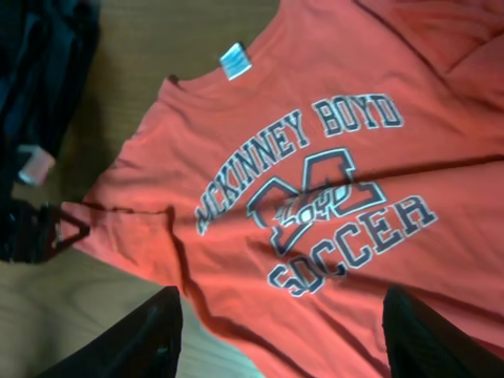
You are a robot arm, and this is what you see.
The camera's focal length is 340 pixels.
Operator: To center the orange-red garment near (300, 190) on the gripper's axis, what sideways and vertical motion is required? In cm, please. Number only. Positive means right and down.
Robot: 2.2, 10.3
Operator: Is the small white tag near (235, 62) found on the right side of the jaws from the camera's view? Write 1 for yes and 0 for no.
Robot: 0
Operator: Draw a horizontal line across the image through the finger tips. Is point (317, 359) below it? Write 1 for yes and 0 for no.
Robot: 1
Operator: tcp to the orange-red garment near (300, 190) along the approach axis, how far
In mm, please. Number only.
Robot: 300
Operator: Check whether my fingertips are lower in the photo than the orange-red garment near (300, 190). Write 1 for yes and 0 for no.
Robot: 1
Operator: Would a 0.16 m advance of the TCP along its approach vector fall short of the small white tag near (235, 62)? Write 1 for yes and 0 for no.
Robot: 1
